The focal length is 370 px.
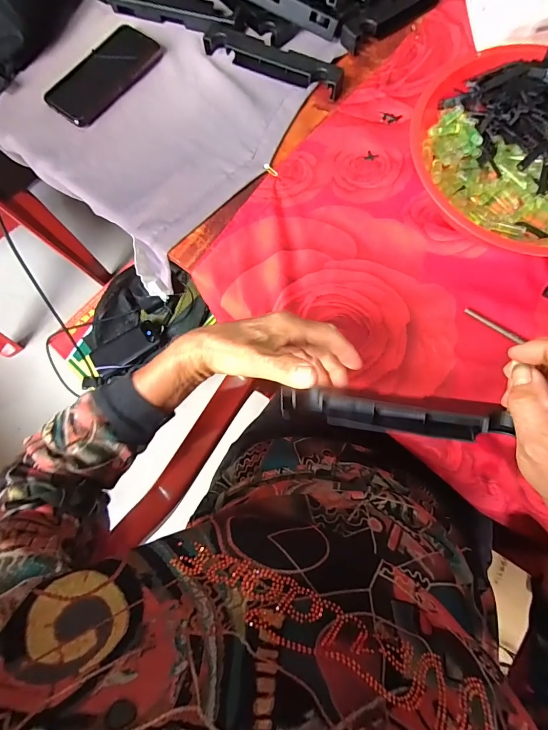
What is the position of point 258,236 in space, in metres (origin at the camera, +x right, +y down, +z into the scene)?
(-0.019, -0.155, 0.449)

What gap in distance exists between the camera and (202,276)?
1.456 feet

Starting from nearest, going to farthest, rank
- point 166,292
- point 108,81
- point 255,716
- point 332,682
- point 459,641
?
point 255,716 < point 332,682 < point 459,641 < point 108,81 < point 166,292

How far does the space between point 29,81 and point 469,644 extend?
0.798 meters

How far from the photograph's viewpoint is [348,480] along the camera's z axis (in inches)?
14.31

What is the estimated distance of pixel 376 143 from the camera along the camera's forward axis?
0.472 meters

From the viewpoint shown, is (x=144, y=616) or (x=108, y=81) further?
(x=108, y=81)

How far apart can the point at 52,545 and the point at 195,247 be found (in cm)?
34.1

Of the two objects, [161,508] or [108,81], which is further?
[108,81]

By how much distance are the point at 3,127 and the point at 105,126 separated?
0.143 metres

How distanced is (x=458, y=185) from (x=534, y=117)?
0.095 metres

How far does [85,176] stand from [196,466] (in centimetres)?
39.9

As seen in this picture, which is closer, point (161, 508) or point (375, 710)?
point (375, 710)

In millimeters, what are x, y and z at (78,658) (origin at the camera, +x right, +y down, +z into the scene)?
(-92, 138, 174)

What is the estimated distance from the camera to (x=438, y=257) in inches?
17.06

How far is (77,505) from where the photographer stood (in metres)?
0.295

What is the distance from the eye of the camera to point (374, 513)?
32.5 cm

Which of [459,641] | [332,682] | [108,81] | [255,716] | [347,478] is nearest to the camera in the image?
[255,716]

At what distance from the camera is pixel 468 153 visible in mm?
423

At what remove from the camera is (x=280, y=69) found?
50.4 centimetres

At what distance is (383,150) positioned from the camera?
469mm

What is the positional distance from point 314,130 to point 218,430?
1.310ft

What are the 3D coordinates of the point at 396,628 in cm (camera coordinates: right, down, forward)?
(7.5, 16.2, 22.8)
